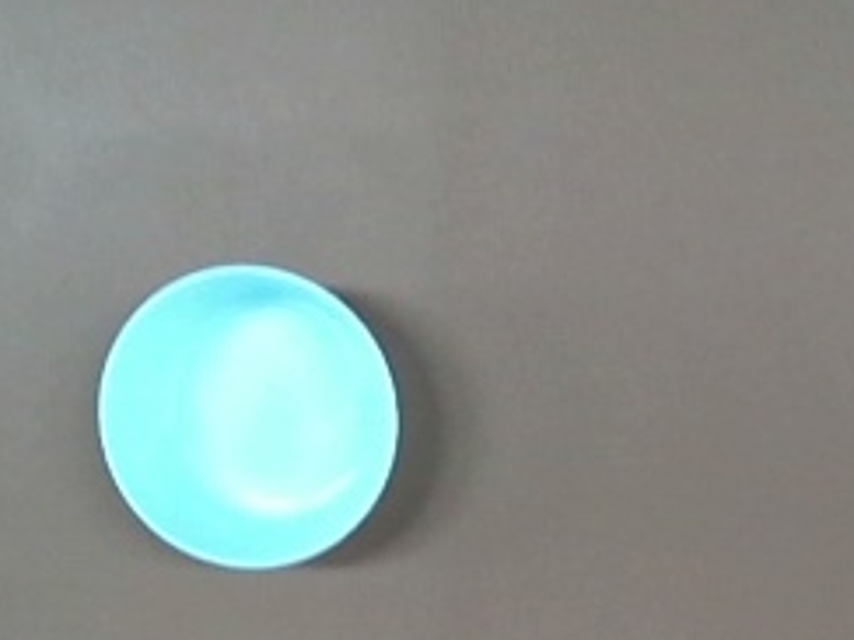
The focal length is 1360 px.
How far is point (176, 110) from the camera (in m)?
0.561
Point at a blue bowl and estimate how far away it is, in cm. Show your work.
Position in the image: (246, 407)
Opposite edges: (248, 267), (248, 568)
Span in the image = 568 - 267 = 301 px
Physical span ~ 12.0 cm
Distance from the camera = focal length * physical span / span in the image = 1360 * 12.0 / 301 = 54.2 cm
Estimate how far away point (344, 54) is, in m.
0.554
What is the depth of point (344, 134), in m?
0.558
